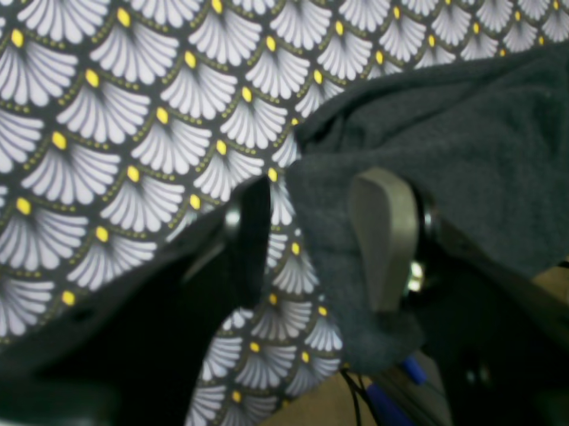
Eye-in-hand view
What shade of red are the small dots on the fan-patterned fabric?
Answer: The small dots on the fan-patterned fabric are yellow, not red.
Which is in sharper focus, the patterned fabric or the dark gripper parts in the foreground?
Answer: The patterned fabric is in sharper focus, while the gripper parts in the foreground are blurry.
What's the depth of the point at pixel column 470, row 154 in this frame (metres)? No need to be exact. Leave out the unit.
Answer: 0.15
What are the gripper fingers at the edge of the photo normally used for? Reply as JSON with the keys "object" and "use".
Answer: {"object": "gripper fingers", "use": "grasping and holding objects"}
